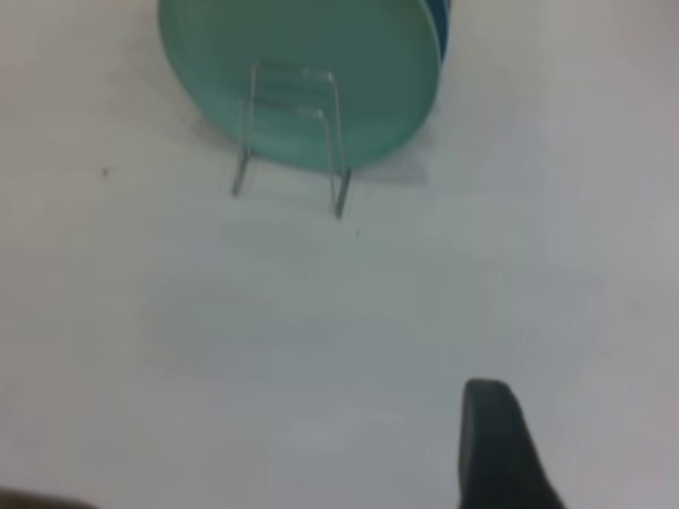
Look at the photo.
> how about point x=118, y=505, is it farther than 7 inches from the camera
yes
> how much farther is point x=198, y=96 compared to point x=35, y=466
4.1 inches
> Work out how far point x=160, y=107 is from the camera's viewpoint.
22.9 inches
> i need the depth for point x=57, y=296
19.0 inches
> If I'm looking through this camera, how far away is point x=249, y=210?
20.8 inches
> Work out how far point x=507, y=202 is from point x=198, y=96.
10.1 inches
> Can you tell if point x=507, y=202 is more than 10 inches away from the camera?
yes
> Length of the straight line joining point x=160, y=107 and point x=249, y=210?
5.3 inches
